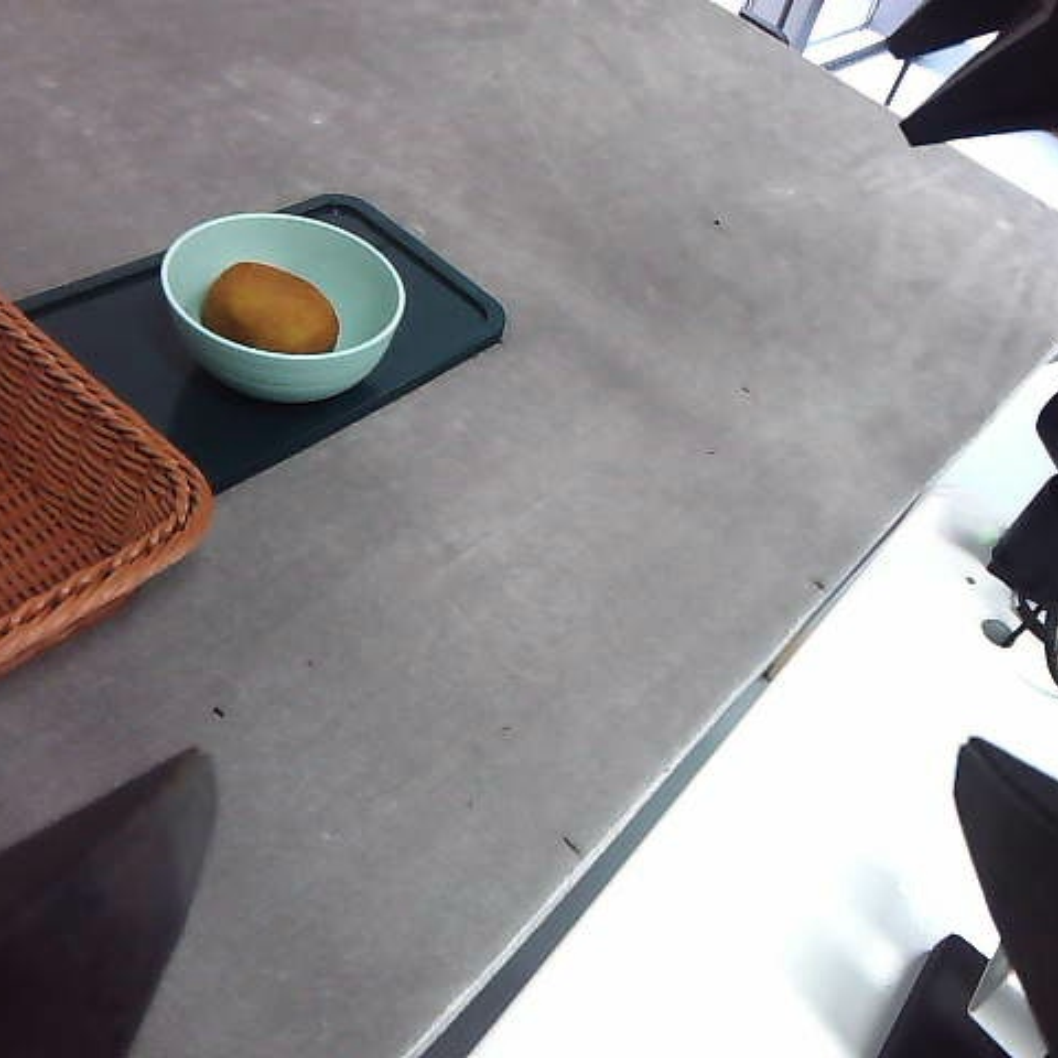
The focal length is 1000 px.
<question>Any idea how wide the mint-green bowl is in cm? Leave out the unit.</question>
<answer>12.0</answer>
